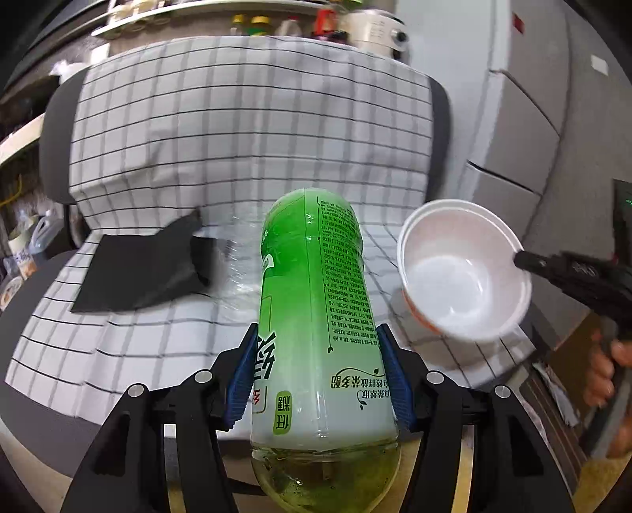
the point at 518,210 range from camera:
23 in
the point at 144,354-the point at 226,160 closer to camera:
The point at 144,354
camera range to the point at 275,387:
3 in
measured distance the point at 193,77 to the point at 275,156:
8 in
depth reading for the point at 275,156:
14 in
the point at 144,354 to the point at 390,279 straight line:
12 in
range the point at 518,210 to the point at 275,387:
35 in
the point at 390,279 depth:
12 in
